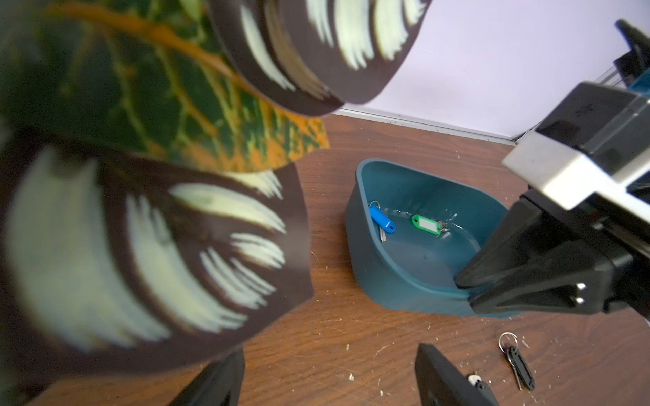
Moving straight along its axis, the tool tip reaches the level of the green-tagged key after 23.6 cm.
The TCP must translate sideways to align with the green-tagged key, by 15.2 cm to the right.
